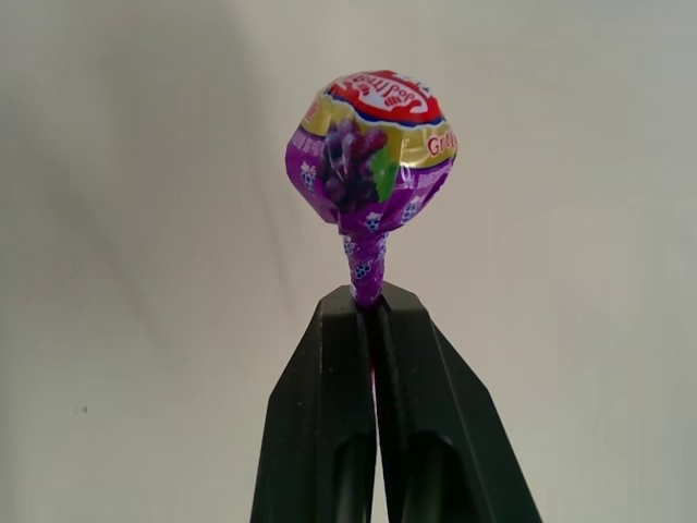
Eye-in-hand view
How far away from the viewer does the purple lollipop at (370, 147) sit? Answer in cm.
approximately 6.9 cm
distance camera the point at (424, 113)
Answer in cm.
approximately 7.1 cm
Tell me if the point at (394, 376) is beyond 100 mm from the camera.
no
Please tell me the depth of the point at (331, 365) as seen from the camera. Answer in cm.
approximately 6.9 cm
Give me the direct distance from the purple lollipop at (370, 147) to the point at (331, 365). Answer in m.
approximately 0.035 m
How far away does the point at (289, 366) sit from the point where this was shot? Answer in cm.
approximately 7.0 cm
